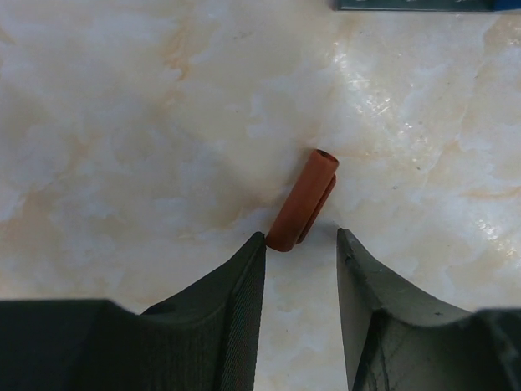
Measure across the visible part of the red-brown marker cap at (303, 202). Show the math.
Physical size: about 1.4 cm
Opposite edges: (289, 195), (319, 211)
Size in the image = sqrt((319 - 289)^2 + (211 - 195)^2) = 34 px
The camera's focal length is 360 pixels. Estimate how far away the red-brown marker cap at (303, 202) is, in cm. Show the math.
Distance = focal length * physical size / size in the image = 360 * 1.4 / 34 = 14.8 cm
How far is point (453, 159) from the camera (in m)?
0.14
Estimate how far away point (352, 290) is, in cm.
9.9
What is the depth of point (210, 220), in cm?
14.8
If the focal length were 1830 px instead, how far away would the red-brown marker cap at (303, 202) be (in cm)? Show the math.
Distance = focal length * physical size / size in the image = 1830 * 1.4 / 34 = 75.4 cm
